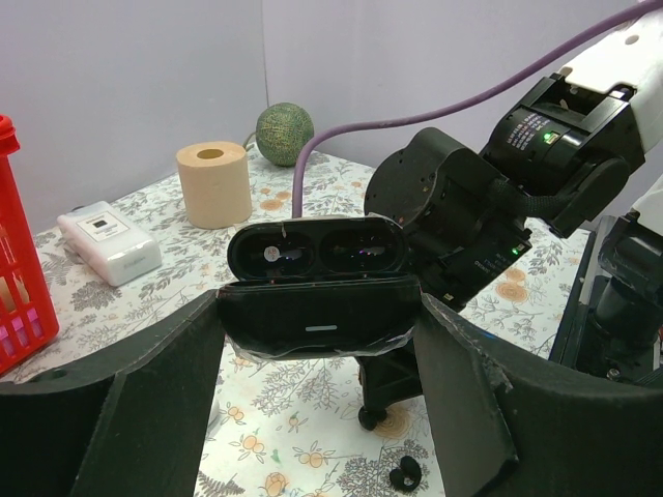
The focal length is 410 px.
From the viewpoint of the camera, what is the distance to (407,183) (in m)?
0.240

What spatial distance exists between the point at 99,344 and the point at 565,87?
1.622 feet

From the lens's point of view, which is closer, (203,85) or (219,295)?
(219,295)

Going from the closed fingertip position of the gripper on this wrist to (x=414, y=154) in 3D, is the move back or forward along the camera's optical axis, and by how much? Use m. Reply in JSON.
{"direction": "forward", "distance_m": 0.093}

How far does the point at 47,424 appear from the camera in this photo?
5.4 centimetres

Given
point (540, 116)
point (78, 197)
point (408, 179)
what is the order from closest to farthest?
point (408, 179) < point (540, 116) < point (78, 197)

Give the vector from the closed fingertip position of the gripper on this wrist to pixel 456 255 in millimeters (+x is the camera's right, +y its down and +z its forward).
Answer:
(91, -16, 124)

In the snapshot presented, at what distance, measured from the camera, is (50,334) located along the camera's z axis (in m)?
0.436

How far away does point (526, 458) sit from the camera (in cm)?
6.6

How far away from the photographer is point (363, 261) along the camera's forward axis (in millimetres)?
148

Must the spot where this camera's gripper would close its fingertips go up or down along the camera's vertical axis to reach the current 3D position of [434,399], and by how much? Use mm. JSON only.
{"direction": "down", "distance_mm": 25}

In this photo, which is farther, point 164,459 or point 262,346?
point 262,346

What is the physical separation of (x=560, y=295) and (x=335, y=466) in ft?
1.223

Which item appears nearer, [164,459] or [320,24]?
[164,459]

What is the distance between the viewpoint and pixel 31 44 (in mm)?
567

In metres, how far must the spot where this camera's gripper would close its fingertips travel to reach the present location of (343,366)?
0.299

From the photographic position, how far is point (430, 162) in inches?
9.09

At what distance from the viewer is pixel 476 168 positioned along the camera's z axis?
0.234 m

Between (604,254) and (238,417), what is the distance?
40.6 centimetres

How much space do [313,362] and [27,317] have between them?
0.966 ft

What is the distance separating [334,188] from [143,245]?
363 mm

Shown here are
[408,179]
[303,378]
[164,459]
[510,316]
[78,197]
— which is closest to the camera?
[164,459]

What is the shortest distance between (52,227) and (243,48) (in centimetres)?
52.6

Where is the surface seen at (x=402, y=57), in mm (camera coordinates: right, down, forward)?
(146, -359, 745)

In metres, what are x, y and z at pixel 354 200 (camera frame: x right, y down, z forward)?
(0.056, -0.093, 0.730)

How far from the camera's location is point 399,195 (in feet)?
0.797

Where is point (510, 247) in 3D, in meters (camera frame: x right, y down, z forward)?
(0.125, -0.003, 0.270)
